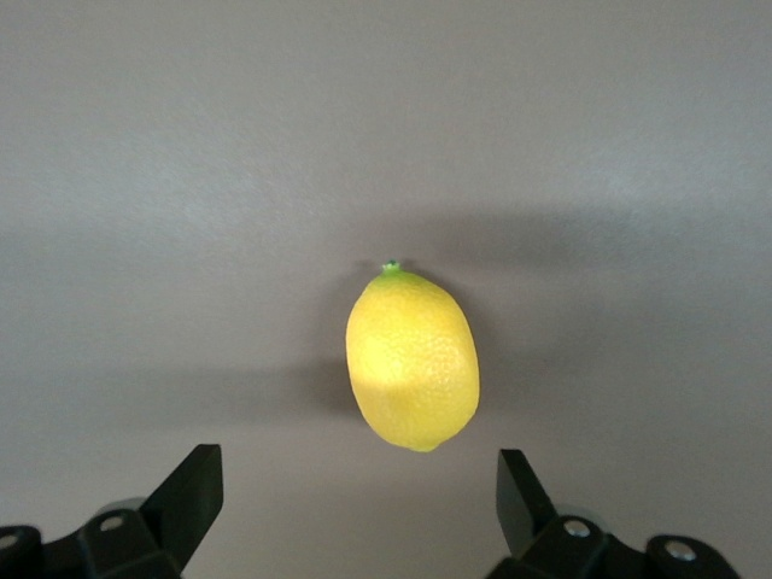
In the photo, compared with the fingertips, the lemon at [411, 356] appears higher.
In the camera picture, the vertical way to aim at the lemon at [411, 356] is up.
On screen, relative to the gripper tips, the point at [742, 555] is lower.
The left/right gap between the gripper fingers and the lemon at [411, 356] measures 20 mm right.
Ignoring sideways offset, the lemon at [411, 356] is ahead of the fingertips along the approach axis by 41 mm.
